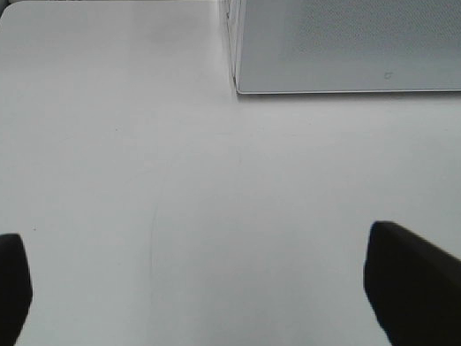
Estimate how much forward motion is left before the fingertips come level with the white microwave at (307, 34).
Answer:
approximately 38.3 centimetres
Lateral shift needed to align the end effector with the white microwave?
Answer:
12.1 centimetres to the right
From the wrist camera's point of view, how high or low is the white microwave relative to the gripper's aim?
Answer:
4.1 centimetres up
